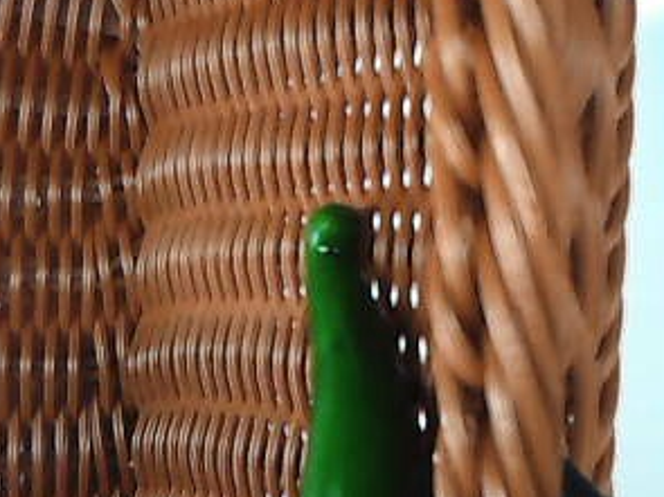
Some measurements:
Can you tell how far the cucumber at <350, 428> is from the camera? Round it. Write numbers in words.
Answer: sixteen centimetres
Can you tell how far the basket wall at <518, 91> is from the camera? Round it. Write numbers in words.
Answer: ten centimetres
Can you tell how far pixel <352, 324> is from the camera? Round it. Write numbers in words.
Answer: eighteen centimetres
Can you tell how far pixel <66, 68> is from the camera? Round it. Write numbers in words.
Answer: twenty-five centimetres
